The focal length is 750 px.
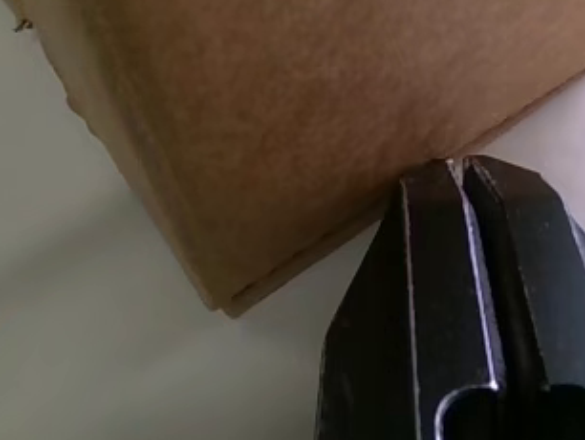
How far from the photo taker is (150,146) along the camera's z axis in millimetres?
65

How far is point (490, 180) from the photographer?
0.081m

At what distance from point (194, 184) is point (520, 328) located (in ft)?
0.104

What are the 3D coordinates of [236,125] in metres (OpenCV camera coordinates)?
(-0.005, -0.008, 0.067)

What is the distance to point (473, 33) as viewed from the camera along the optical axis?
0.259ft

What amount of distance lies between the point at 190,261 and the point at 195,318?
1.8 cm

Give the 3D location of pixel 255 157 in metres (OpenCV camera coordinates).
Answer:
(-0.003, -0.006, 0.072)

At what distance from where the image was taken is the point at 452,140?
0.308ft

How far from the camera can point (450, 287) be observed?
2.60 inches

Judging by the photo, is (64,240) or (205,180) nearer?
(205,180)

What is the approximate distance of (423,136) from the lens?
8.9 centimetres

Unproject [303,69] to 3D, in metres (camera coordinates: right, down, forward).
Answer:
(0.001, -0.013, 0.067)

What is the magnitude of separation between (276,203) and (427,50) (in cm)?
2.3

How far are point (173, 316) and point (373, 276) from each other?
1.46 inches

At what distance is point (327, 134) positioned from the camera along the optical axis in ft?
0.250

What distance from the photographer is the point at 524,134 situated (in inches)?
3.99

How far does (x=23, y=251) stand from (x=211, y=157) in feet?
0.159

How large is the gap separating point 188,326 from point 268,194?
28 millimetres

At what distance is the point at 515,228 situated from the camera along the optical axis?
0.072 m
